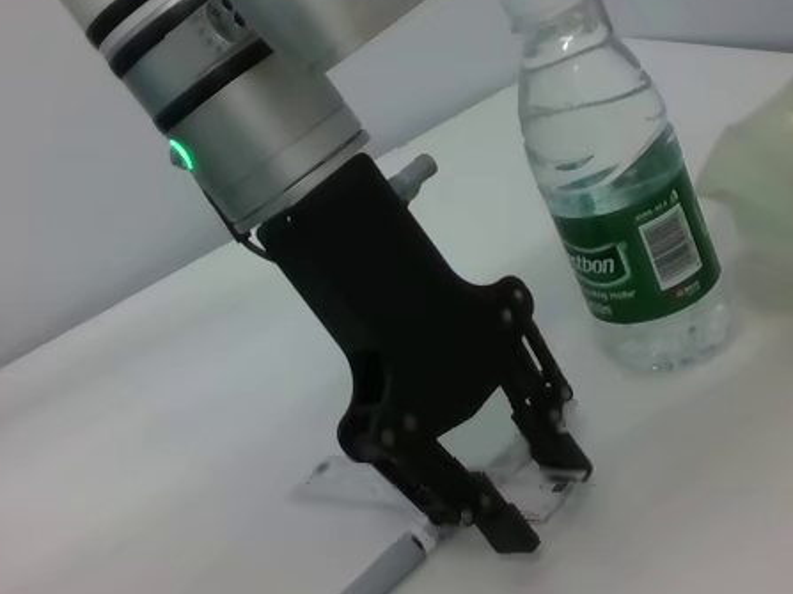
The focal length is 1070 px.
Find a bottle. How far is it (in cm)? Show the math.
Pixel: (600, 140)
Opposite edges: (541, 190), (676, 140)
Apparent size = √((676 − 541)² + (190 − 140)²) = 144 px
Physical size ≈ 5.7 cm
Distance = focal length × physical size / apparent size = 1070 × 5.7 / 144 = 42.4 cm
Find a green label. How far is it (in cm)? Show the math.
Pixel: (643, 259)
Opposite edges: (579, 279), (706, 231)
Apparent size = √((706 − 579)² + (279 − 231)²) = 136 px
Physical size ≈ 5.6 cm
Distance = focal length × physical size / apparent size = 1070 × 5.6 / 136 = 44.1 cm
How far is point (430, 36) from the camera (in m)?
0.887
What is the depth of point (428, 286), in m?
0.356
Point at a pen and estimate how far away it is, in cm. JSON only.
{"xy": [410, 548], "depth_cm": 41.3}
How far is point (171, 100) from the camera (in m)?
0.334
